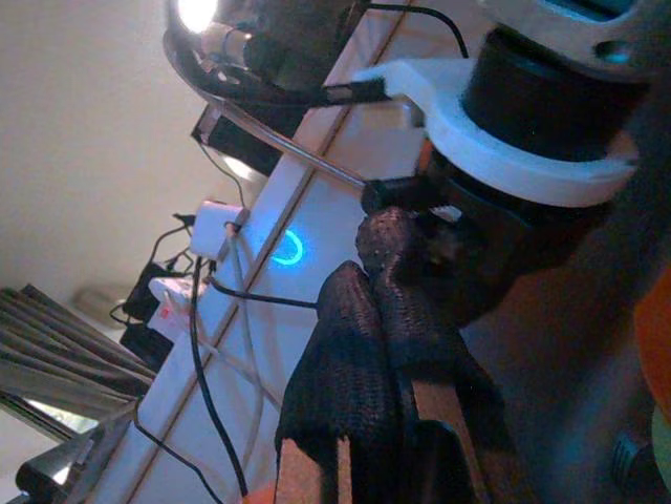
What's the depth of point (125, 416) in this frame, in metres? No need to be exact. 0.48 metres
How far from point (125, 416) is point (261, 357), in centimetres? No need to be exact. 16 centimetres
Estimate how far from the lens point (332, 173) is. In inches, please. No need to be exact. 19 inches
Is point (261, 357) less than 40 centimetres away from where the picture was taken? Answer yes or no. no
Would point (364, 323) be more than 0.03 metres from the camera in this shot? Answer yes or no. yes
